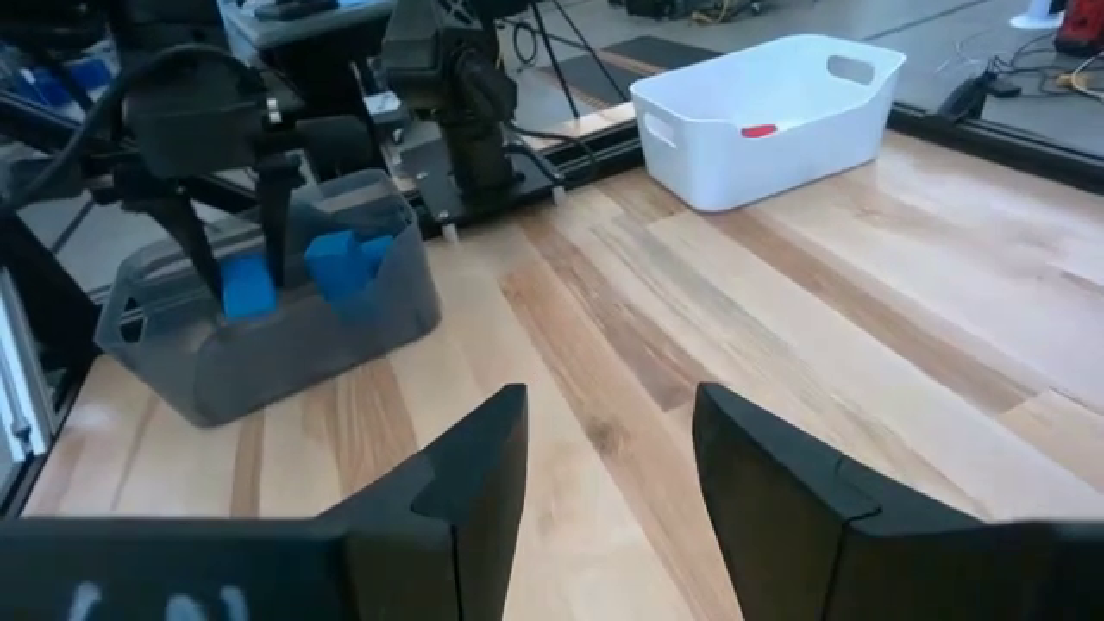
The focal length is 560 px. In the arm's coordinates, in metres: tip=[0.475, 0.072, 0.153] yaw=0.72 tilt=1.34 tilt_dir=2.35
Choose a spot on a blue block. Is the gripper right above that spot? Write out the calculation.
Blue block: at (250, 301)
Spot straight below the gripper: below the image
Offset right in the image ≈ -0.235 m
Offset up in the image ≈ 0.223 m
Image right, in the arm's axes = (cos(yaw), sin(yaw)) = (cos(0.72), sin(0.72)) = (0.752, 0.659)
Image up, in the arm's axes = (-sin(yaw), cos(yaw)) = (-0.659, 0.752)
Move = offset right × image right + offset up × image up = -0.235 × (0.752, 0.659) + 0.223 × (-0.659, 0.752) = (-0.324, 0.013) m
New position = tip + move = (0.475, 0.072) + (-0.324, 0.013) = (0.151, 0.085) m
Distance to move = √((-0.324)² + 0.013²) = 0.324 m
Lined up (within 0.02 m)? 0.324 ≥ 0.02, so no
